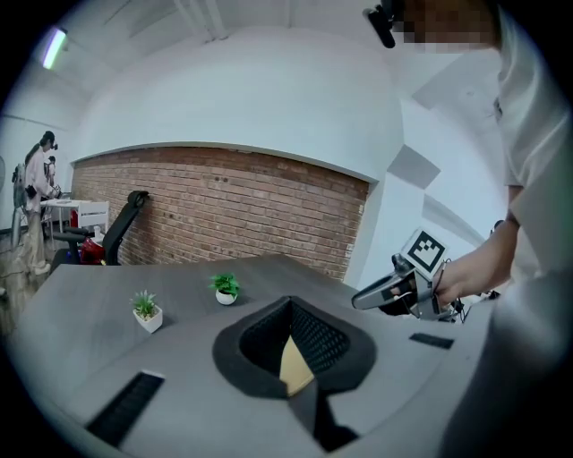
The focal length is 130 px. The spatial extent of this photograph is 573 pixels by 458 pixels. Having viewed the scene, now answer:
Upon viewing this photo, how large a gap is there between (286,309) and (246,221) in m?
0.92

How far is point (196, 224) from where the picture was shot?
37.64 inches

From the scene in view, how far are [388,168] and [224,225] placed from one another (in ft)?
3.99

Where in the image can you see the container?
[295, 368]

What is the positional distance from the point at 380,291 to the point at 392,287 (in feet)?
0.07

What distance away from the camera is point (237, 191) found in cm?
93.2

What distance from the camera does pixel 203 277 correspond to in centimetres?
45.7

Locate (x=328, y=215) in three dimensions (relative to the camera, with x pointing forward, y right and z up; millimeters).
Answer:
(961, 308, 109)

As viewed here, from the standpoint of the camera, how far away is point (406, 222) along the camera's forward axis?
770 mm

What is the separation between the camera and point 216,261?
0.61 metres

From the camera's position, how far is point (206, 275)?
480 mm

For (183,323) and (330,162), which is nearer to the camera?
(183,323)

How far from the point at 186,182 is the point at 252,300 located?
3.460 feet

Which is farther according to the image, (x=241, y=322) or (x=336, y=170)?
(x=336, y=170)

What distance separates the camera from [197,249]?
0.98 meters

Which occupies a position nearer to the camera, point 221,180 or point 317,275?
point 317,275

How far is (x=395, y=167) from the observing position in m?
0.69

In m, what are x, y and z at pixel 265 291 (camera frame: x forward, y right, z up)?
(0.485, -0.078, -0.233)
